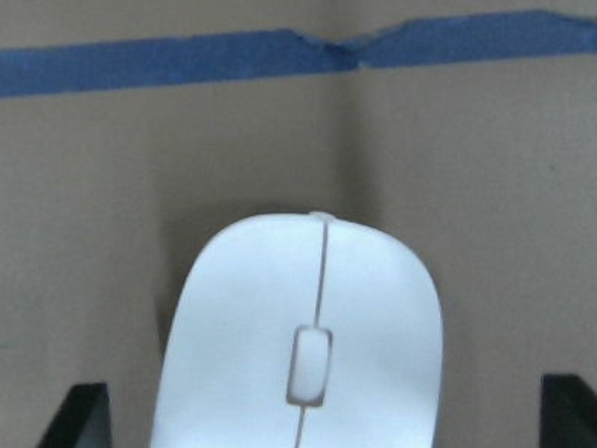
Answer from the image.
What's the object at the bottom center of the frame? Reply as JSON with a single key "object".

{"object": "computer mouse"}

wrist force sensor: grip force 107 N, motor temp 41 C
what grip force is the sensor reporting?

Grip force is 107 N.

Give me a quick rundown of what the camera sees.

A white computer mouse sits on a plain grey-brown surface, partly cut off by the bottom of the frame. A strip of blue tape runs across the top, and dark gripper tips show at the lower left and right edges.

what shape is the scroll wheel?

It's a narrow, elongated oval.

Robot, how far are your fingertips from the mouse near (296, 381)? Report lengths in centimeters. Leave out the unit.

2.6

